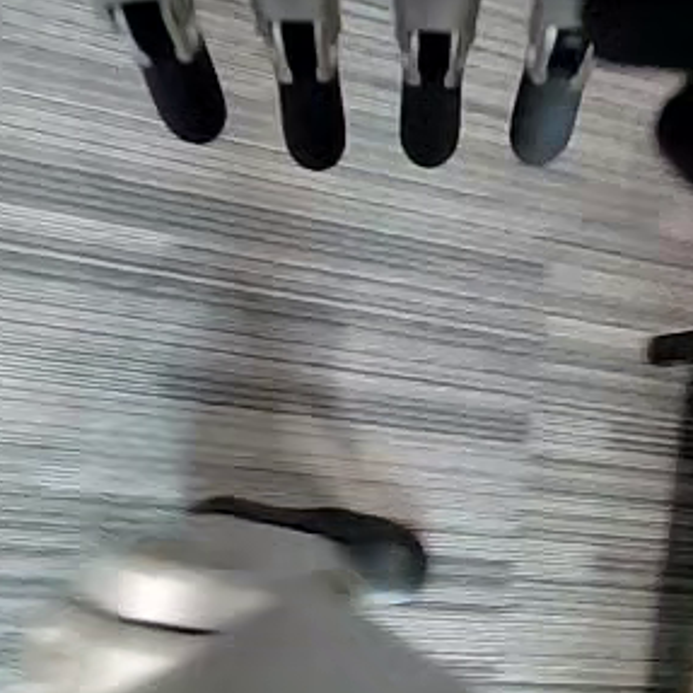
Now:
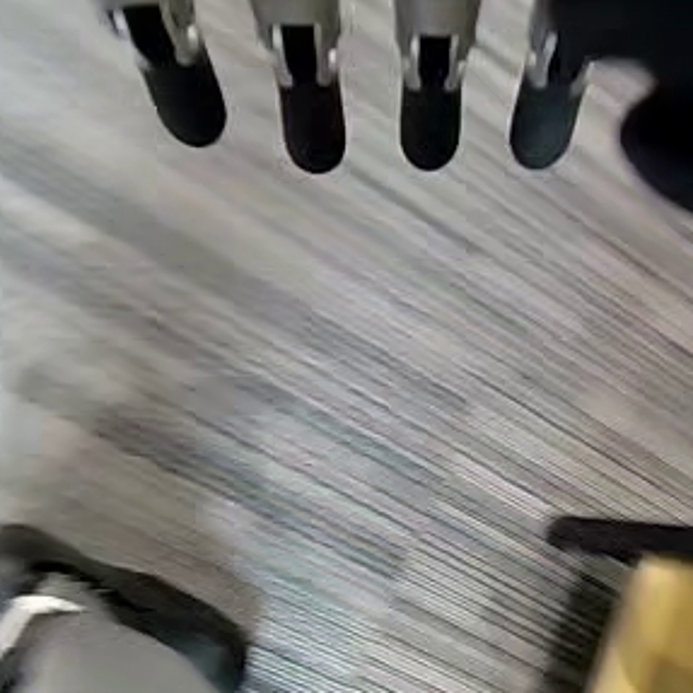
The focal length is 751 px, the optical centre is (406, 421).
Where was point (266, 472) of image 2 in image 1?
[391, 389]
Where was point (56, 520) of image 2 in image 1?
[237, 486]
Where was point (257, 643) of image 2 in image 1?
[429, 529]
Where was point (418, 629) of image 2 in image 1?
[559, 474]
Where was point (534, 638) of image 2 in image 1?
[662, 449]
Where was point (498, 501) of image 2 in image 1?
[597, 344]
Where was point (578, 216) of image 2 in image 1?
hidden
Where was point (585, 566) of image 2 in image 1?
[691, 373]
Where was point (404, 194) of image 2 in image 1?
hidden
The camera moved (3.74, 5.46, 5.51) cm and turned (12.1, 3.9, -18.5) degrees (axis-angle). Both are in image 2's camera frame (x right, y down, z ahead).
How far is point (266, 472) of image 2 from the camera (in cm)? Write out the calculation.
Same point in image 1: (391, 389)
Lens distortion: small
Corrected for the turn = (391, 389) rotated by (-12.1, -3.9, 18.5) degrees = (325, 535)
Parallax in y = 535 − 472 = 63 px
Pixels from centre = 535 − 421 = 114 px
Depth = (focal length × move down − pixels from centre × move ahead) / parallax = (751 × 5.46 − 114 × 5.51) / 63 = (4100.46 − 628.14) / 63 = 3472.32 / 63 = 55.1 cm
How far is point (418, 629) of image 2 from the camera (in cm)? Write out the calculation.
Same point in image 1: (559, 474)
Lens distortion: small
Corrected for the turn = (559, 474) rotated by (-12.1, -3.9, 18.5) degrees = (461, 674)
Parallax in y = 674 − 629 = 45 px
Pixels from centre = 674 − 421 = 253 px
Depth = (focal length × move down − pixels from centre × move ahead) / parallax = (751 × 5.46 − 253 × 5.51) / 45 = (4100.46 − 1394.03) / 45 = 2706.43 / 45 = 60.1 cm
